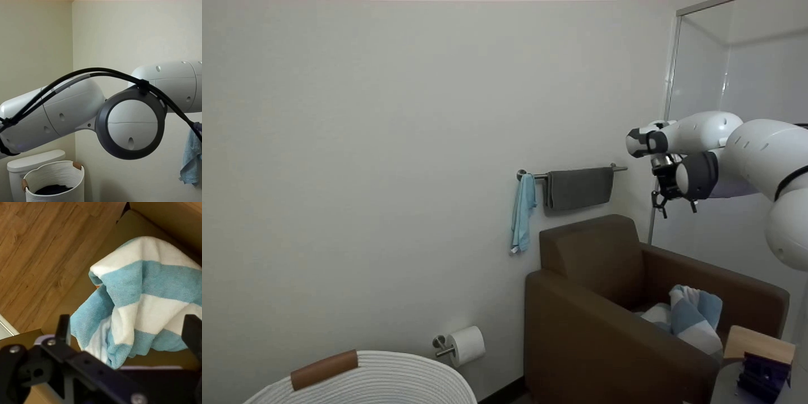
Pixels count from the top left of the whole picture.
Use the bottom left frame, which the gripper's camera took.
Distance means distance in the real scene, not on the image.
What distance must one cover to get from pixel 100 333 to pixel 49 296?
2.624 feet

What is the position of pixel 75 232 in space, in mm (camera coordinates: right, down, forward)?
(-149, -405, 1185)

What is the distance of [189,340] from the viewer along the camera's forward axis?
155 mm

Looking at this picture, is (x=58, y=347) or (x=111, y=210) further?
(x=111, y=210)

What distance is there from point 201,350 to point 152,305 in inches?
14.23

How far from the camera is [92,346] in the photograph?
50.0cm

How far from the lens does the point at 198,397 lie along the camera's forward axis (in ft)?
0.243

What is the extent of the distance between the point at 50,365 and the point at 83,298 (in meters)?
0.646

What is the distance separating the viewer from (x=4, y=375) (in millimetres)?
88

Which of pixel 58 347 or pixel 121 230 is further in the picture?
pixel 121 230

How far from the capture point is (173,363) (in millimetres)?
657

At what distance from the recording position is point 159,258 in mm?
490

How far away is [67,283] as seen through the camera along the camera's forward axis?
120.6 centimetres

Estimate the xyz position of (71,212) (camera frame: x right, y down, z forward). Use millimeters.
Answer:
(-169, -520, 1183)

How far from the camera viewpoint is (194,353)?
0.148 metres

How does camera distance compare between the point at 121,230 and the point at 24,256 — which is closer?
the point at 121,230

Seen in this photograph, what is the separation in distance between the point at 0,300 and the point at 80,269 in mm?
582

